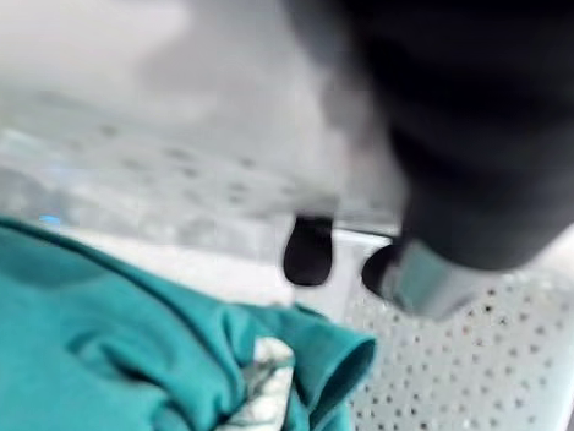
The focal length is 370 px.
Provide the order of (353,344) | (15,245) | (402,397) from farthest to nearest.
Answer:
(402,397) → (353,344) → (15,245)

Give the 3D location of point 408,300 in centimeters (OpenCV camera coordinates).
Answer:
(2.9, 2.1, 8.7)

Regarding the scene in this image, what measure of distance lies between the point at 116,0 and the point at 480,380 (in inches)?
9.57

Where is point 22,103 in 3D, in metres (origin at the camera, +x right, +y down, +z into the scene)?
(-0.044, -0.018, 0.065)

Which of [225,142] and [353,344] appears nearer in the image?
[225,142]

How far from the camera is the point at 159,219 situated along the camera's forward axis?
196 mm

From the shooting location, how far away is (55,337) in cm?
11.6

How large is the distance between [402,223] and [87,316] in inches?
4.34

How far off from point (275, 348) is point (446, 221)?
146 millimetres

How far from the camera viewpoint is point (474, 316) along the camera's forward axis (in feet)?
0.71

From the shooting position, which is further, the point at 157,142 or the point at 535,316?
the point at 535,316

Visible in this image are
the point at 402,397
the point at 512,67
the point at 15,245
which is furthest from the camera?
the point at 402,397

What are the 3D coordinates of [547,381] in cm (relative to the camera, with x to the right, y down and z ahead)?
(14.0, 8.9, 18.6)

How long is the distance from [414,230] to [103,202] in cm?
14.7

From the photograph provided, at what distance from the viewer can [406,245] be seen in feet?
0.25

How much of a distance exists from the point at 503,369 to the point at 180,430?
178mm

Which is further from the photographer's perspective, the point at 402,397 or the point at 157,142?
the point at 402,397

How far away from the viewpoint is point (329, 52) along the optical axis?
0.05 m

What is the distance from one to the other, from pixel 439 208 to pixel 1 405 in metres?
0.12

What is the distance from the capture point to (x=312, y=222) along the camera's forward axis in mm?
116

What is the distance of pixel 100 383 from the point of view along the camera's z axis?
0.381 feet

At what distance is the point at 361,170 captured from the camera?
0.07 metres

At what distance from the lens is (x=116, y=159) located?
99 millimetres
